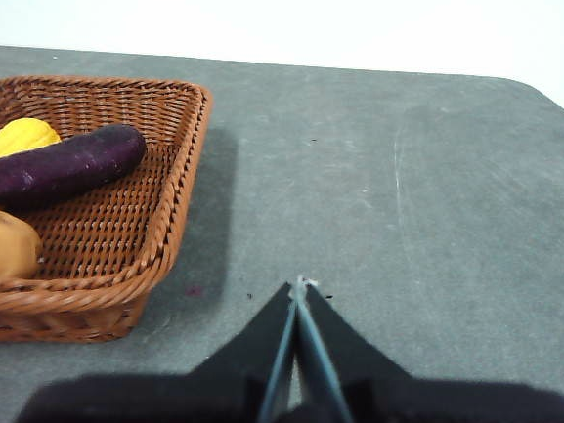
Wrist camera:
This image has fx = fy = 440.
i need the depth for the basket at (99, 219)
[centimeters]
The basket at (99, 219) sits about 32.9 centimeters away.
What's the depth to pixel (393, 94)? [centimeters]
63.4 centimeters.
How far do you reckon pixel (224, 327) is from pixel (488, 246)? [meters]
Around 0.221 meters, point to point.
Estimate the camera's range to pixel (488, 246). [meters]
About 0.350 meters.
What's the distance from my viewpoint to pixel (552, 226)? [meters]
Around 0.378 meters.
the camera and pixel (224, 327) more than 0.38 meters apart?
no
